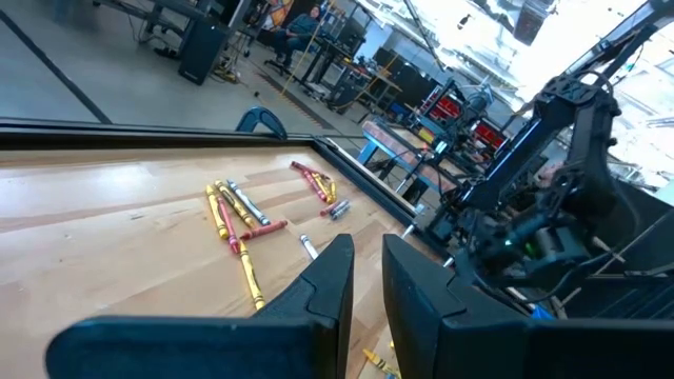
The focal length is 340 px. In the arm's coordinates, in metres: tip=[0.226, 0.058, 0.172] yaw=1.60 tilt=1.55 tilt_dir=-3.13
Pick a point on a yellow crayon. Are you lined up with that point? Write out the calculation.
Yellow crayon: pixel (221, 225)
Spot straight below the gripper: below the picture
Offset right in the picture ~ -0.056 m
Offset up in the picture ~ 0.248 m
Picture right, in the arm's axes = (cos(yaw), sin(yaw)) = (cos(1.60), sin(1.60)) = (-0.029, 1.000)
Picture up, in the arm's axes = (-sin(yaw), cos(yaw)) = (-1.000, -0.029)
Move = offset right * picture right + offset up * picture up = -0.056 * (-0.029, 1.000) + 0.248 * (-1.000, -0.029) = (-0.246, -0.063) m
Goal = tip + move = (0.226, 0.058) + (-0.246, -0.063) = (-0.020, -0.005) m
Length of the move = sqrt((-0.246)**2 + (-0.063)**2) = 0.254 m
Lined up (within 0.02 m)? 0.254 >= 0.02, so no
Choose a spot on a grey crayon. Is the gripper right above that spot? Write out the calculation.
Grey crayon: pixel (244, 199)
Spot straight below the gripper: below the picture
Offset right in the picture ~ -0.050 m
Offset up in the picture ~ 0.321 m
Picture right, in the arm's axes = (cos(yaw), sin(yaw)) = (cos(1.60), sin(1.60)) = (-0.029, 1.000)
Picture up, in the arm's axes = (-sin(yaw), cos(yaw)) = (-1.000, -0.029)
Move = offset right * picture right + offset up * picture up = -0.050 * (-0.029, 1.000) + 0.321 * (-1.000, -0.029) = (-0.320, -0.059) m
Goal = tip + move = (0.226, 0.058) + (-0.320, -0.059) = (-0.094, -0.001) m
Length of the move = sqrt((-0.320)**2 + (-0.059)**2) = 0.325 m
Lined up (within 0.02 m)? 0.325 >= 0.02, so no
